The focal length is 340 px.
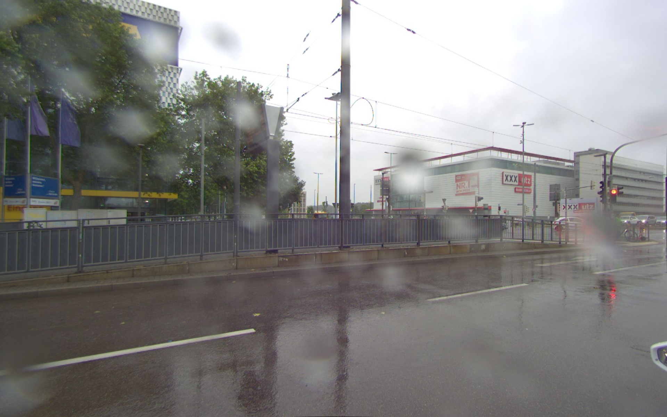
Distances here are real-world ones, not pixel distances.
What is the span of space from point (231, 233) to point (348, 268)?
9.63 feet

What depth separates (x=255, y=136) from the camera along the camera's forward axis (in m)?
8.96

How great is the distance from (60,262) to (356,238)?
6.50m

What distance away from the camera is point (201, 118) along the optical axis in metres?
7.48

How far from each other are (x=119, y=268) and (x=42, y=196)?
26.4m

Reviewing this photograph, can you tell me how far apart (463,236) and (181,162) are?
3088 cm

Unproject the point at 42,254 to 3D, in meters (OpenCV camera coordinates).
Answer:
(-5.18, 0.75, 6.04)

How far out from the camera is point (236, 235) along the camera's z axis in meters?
7.75

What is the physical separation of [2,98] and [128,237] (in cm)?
2293

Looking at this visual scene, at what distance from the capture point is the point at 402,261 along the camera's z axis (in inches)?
379

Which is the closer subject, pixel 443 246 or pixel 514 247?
pixel 443 246

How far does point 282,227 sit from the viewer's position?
8.46m

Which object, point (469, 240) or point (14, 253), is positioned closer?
point (14, 253)

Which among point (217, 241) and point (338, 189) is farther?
point (338, 189)

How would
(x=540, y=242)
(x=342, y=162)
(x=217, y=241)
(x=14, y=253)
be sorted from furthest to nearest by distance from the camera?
(x=540, y=242) > (x=342, y=162) > (x=217, y=241) > (x=14, y=253)

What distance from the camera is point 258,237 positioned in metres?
8.04

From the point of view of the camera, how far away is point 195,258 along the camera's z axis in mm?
7307

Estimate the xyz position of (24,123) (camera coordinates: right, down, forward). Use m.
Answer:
(-25.73, -6.97, 28.28)

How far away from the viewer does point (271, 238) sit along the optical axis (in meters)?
8.26

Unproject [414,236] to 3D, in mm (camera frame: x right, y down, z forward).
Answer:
(2456, 763, 10691)

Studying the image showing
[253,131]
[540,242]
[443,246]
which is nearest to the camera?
[253,131]

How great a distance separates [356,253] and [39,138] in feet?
113

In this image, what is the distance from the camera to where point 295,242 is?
8.56 m
